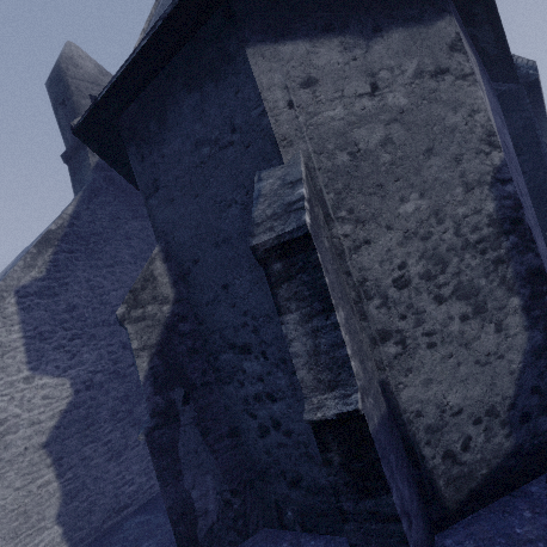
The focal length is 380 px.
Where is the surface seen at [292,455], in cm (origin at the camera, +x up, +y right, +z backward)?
(-272, 29, -558)

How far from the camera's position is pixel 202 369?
6.35m

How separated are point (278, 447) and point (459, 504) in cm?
256

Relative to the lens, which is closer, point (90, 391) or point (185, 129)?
point (185, 129)

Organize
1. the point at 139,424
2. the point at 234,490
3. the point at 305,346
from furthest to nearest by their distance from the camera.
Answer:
the point at 139,424
the point at 234,490
the point at 305,346

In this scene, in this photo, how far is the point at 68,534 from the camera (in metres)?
7.87

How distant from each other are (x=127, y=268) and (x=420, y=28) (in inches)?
349

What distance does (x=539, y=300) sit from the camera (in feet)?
17.3

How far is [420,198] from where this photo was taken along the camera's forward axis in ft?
17.1

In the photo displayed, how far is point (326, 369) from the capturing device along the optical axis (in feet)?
12.7

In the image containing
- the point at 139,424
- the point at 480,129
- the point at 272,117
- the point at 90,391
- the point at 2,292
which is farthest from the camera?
the point at 139,424

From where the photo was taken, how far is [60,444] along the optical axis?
27.2 feet

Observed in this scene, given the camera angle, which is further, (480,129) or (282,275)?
(480,129)

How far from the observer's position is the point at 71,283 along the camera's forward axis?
9612 mm

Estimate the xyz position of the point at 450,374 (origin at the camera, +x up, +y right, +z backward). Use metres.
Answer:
(-1.36, 2.38, -4.89)

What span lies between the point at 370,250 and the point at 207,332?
3022 millimetres

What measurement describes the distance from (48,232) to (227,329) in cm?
622

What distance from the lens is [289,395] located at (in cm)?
545

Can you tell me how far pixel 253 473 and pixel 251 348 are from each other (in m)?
2.16

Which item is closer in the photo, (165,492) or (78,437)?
(165,492)

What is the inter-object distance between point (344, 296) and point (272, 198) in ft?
4.68

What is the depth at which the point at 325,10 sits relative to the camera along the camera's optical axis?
5.38m

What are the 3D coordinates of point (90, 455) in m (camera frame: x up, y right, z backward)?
(-4.05, -4.03, -8.64)
